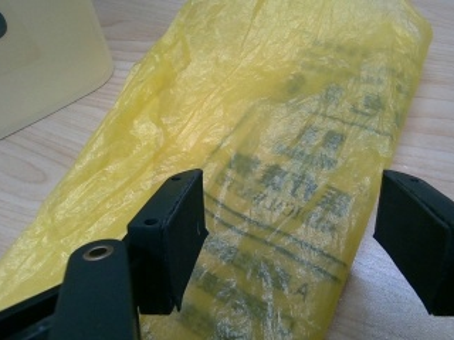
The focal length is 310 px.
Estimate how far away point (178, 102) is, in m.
0.159
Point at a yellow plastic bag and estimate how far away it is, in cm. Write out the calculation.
Pixel: (277, 142)
Edges: (101, 125), (367, 221)
Apparent size = sqrt((367 - 101)^2 + (221 - 125)^2) = 283 px
Real size ≈ 12.7 cm
Depth = focal length * real size / apparent size = 310 * 12.7 / 283 = 13.9 cm
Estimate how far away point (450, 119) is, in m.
0.166
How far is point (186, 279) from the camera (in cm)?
7.9
